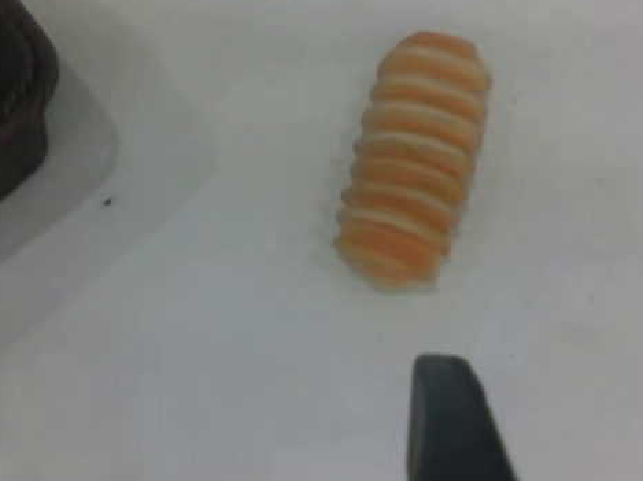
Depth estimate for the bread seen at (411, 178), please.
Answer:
roughly 41.2 cm
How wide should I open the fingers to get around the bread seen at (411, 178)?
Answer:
roughly 6.3 cm
